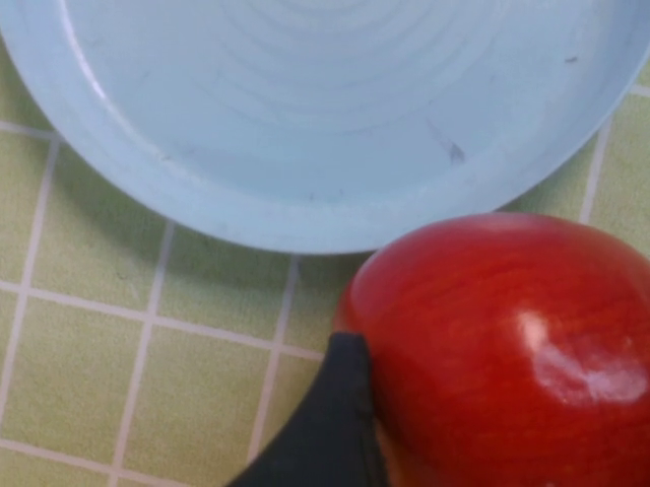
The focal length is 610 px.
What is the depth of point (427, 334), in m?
0.106
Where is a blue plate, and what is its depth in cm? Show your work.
Location: (335, 101)
Edge pixels: (55, 127), (598, 127)
Span in the image = 598 − 55 = 543 px
Physical span ≈ 14.9 cm
Distance from the camera = focal length × physical span ÷ span in the image = 610 × 14.9 ÷ 543 = 16.7 cm
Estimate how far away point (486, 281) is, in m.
0.106
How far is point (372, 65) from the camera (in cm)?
18.1
